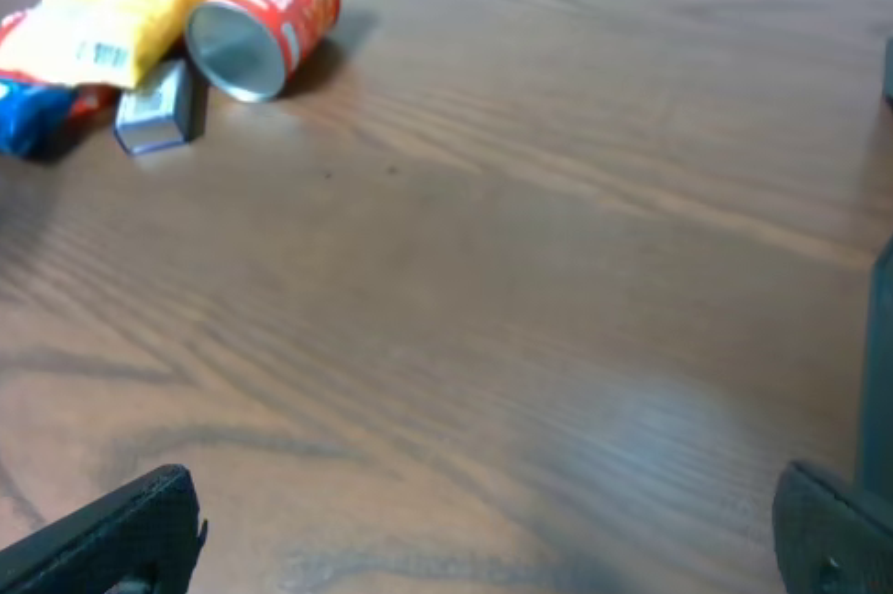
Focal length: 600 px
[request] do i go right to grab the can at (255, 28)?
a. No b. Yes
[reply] a.
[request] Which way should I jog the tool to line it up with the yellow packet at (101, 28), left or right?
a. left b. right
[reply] a.
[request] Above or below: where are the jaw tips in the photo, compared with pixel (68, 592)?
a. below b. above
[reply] b.
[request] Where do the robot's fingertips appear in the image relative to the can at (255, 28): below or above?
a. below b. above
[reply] a.
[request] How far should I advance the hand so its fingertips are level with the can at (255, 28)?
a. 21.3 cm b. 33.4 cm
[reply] b.
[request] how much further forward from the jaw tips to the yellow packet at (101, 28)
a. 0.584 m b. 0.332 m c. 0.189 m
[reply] b.
